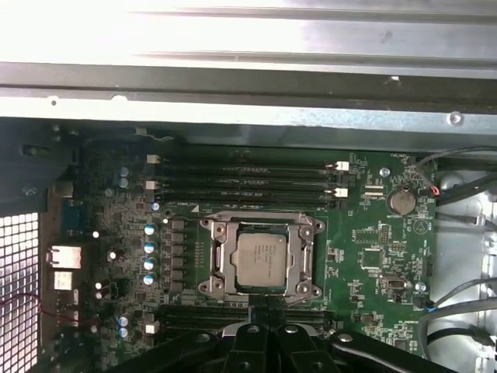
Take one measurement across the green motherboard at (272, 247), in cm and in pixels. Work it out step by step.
Real size ≈ 28.7 cm
Edges: (99, 256), (434, 239)
Size in pixels = √((434 - 99)² + (256 - 239)²) = 335 px
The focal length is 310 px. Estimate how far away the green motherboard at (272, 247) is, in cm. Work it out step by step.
Depth = focal length · real size / size in pixels = 310 · 28.7 / 335 = 26.6 cm
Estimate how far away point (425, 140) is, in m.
0.20
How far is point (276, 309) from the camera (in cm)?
14.0
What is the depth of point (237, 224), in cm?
25.2
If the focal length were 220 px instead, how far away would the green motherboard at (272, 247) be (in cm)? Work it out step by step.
Depth = focal length · real size / size in pixels = 220 · 28.7 / 335 = 18.8 cm
